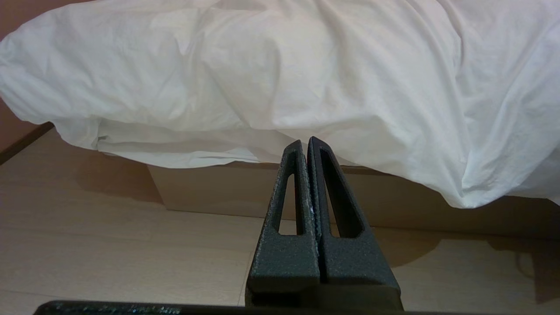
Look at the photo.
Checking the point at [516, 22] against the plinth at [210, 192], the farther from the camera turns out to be the plinth at [210, 192].
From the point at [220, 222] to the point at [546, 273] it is 0.92m.
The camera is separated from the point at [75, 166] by 1.18m.
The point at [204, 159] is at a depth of 0.69m.
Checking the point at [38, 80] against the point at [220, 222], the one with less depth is the point at [38, 80].
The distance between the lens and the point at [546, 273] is 0.75m.
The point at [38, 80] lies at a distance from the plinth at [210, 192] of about 0.50m.
